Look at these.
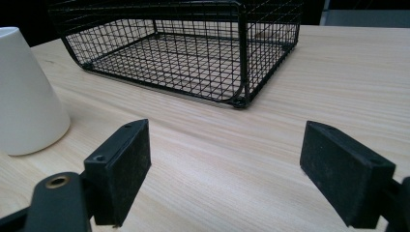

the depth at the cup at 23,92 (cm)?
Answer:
~17.8 centimeters.
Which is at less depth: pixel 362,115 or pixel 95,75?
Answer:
Pixel 362,115.
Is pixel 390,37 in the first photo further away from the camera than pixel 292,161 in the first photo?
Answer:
Yes.
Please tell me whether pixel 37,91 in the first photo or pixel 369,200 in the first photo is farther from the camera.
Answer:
Pixel 37,91 in the first photo.
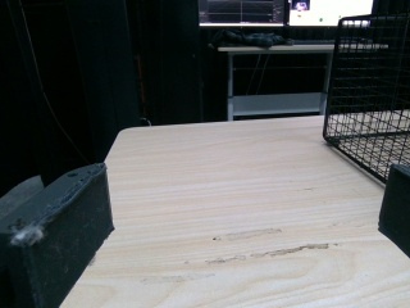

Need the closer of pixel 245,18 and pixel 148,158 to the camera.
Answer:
Pixel 148,158.
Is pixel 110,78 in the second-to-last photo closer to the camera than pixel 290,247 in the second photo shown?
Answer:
No.
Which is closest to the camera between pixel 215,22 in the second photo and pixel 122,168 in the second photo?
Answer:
Pixel 122,168 in the second photo.
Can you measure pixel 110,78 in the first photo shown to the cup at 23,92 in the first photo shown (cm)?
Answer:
~15.9 centimeters.
